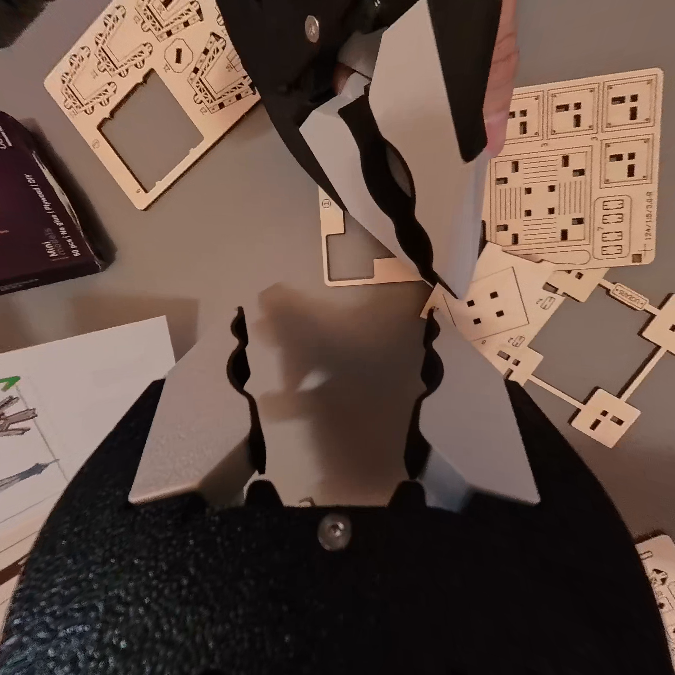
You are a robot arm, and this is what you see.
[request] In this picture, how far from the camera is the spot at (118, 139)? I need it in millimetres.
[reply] ~167 mm
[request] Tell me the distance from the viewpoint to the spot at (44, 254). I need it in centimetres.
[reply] ~15.1 cm
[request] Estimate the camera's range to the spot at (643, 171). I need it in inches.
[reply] ~5.4 in
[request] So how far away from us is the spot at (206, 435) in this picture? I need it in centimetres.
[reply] ~7.1 cm
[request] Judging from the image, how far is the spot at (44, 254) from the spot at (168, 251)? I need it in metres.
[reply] ~0.058 m
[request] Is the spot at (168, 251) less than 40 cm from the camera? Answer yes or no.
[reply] yes
